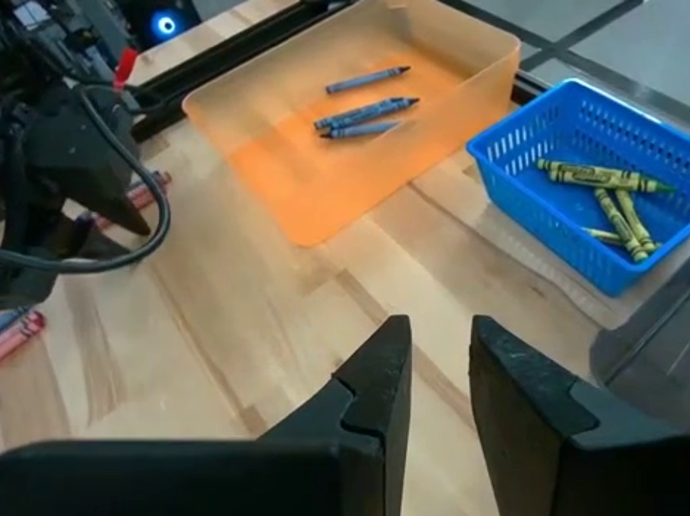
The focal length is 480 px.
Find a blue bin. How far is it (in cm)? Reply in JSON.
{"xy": [577, 127], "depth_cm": 38.7}
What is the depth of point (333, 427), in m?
0.060
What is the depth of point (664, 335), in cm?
30.0
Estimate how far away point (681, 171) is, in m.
0.329
